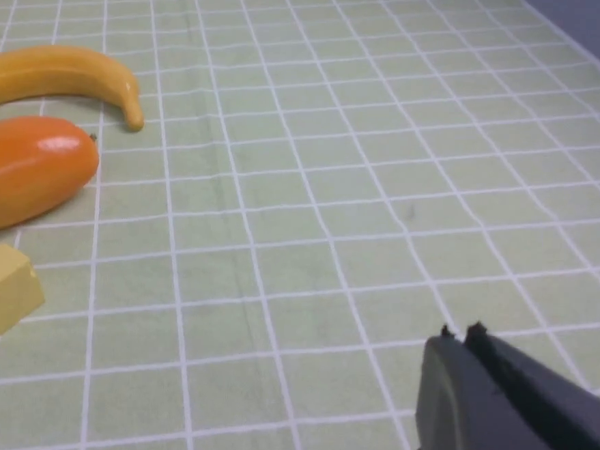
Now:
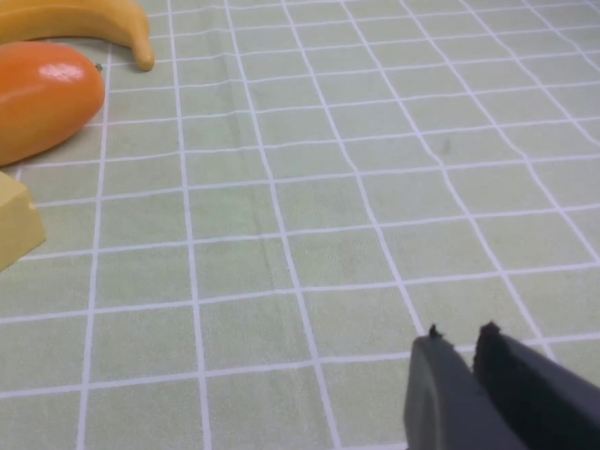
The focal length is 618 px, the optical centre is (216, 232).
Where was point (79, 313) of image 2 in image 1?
[77, 373]
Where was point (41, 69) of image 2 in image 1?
[39, 143]
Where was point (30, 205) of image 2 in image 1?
[31, 273]
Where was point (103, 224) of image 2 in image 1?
[98, 286]
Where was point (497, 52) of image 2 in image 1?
[460, 118]
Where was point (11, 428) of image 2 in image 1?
out of view
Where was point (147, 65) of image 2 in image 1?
[137, 127]
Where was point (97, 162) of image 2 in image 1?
[91, 224]
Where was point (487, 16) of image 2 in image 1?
[452, 81]
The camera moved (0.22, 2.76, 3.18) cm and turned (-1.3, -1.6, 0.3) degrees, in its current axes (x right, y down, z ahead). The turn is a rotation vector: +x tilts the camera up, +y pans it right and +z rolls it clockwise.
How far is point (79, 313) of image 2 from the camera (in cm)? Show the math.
Same point in image 1: (77, 373)
Lens distortion: small
Without the rotation = (77, 373) rotated by (1.3, 1.6, -0.3) degrees = (96, 358)
Parallax in y = 358 − 313 = 45 px
Pixels from centre = 358 − 232 = 126 px
Depth = (focal length × move down − pixels from centre × move ahead) / parallax = (618 × 2.76 − 126 × 3.18) / 45 = (1705.68 − 400.68) / 45 = 1305 / 45 = 29.0 cm
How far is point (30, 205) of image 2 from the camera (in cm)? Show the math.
Same point in image 1: (31, 273)
Lens distortion: small
Without the rotation = (31, 273) rotated by (1.3, 1.6, -0.3) degrees = (50, 260)
Parallax in y = 260 − 205 = 55 px
Pixels from centre = 260 − 232 = 28 px
Depth = (focal length × move down − pixels from centre × move ahead) / parallax = (618 × 2.76 − 28 × 3.18) / 55 = (1705.68 − 89.04) / 55 = 1616.64 / 55 = 29.4 cm
